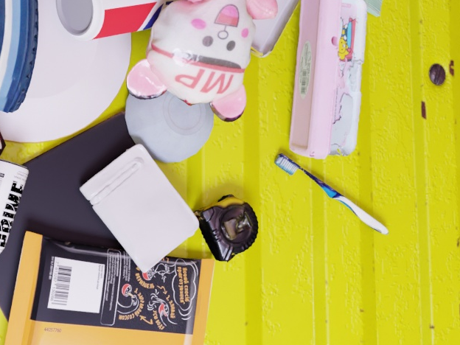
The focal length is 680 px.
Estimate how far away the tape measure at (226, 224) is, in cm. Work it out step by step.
Edges: (218, 200), (246, 250)
Actual span across the view ≈ 6.5 cm
Span in the image = √((246 - 218)² + (250 - 200)²) = 57 px
Distance = focal length · actual span / span in the image = 680 · 6.5 / 57 = 77.5 cm
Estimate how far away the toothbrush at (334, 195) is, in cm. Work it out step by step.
Edges: (276, 156), (388, 234)
Actual span across the view ≈ 16.9 cm
Span in the image = √((388 - 276)² + (234 - 156)²) = 136 px
Distance = focal length · actual span / span in the image = 680 · 16.9 / 136 = 84.5 cm
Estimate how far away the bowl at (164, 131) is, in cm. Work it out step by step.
Edges: (124, 115), (215, 115)
Actual span across the view ≈ 10.0 cm
Span in the image = 215 - 124 = 91 px
Distance = focal length · actual span / span in the image = 680 · 10.0 / 91 = 74.7 cm
